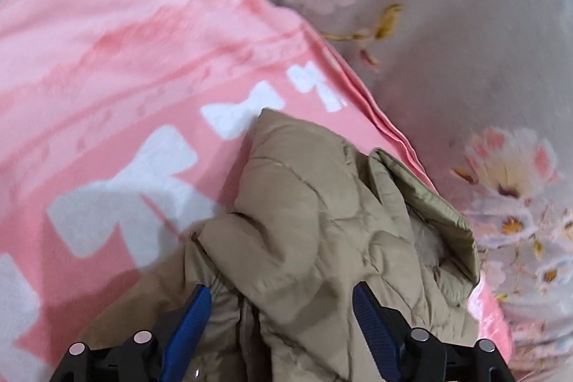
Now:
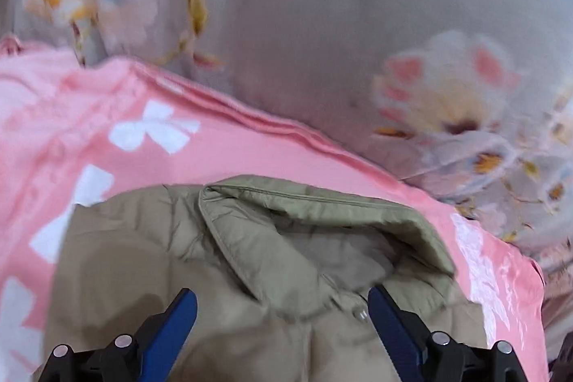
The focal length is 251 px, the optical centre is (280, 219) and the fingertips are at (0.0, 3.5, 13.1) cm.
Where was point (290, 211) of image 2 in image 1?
[417, 190]
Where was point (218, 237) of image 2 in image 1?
[378, 186]
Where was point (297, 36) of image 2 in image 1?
[443, 83]
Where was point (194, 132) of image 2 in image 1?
[344, 105]
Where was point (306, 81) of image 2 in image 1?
[429, 114]
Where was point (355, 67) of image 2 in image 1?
[466, 122]
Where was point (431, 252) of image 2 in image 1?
[471, 260]
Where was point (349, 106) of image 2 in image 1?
[447, 144]
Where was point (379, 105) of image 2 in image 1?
[466, 152]
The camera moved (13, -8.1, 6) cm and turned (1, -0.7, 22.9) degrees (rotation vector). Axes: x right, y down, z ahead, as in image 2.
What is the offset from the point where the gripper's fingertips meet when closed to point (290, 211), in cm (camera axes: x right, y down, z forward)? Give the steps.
In image 1: (417, 190)
Lens distortion: too large to triangulate
Estimated depth ≈ 20.4 cm
Right of the camera = (x − centre x) × depth ÷ focal length = (290 − 280) × 20.4 ÷ 251 = 0.8 cm
Down from the camera = (y − centre y) × depth ÷ focal length = (211 − 219) × 20.4 ÷ 251 = -0.7 cm
From the fingertips = (right, down, depth) − fingertips = (0.8, -0.7, 20.4) − (0.0, 3.5, 13.1) = (0.8, -4.2, 7.3) cm
Would the fingertips close on that exact spot? no
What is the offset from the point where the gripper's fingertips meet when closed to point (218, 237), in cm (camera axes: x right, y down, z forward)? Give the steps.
In image 1: (378, 186)
Lens distortion: small
Without the rotation = (378, 186) rotated by (-1, 0.7, -22.9) degrees = (361, 154)
Parallax in x = 361 − 218 = 143 px
Pixels from centre = 361 − 280 = 81 px
Depth = (focal length × move right − pixels from centre × move ahead) ÷ parallax = (251 × 13 − 81 × 6) ÷ 143 = (3263 − 486) ÷ 143 = 2777 ÷ 143 = 19.4 cm
Right of the camera = (x − centre x) × depth ÷ focal length = (218 − 280) × 19.4 ÷ 251 = -4.8 cm
Down from the camera = (y − centre y) × depth ÷ focal length = (237 − 219) × 19.4 ÷ 251 = 1.4 cm
From the fingertips = (right, down, depth) − fingertips = (-4.8, 1.4, 19.4) − (0.0, 3.5, 13.1) = (-4.8, -2.1, 6.3) cm
Would the fingertips close on that exact spot? no
